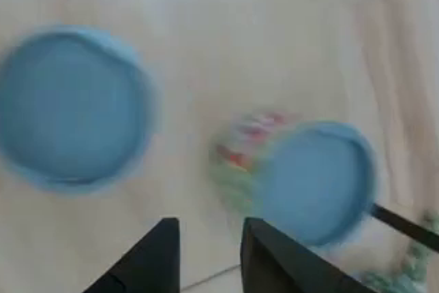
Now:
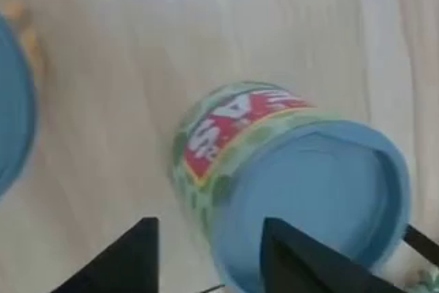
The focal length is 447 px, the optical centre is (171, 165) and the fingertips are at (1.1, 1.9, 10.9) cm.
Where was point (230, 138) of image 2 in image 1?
[257, 138]
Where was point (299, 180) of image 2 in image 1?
[304, 166]
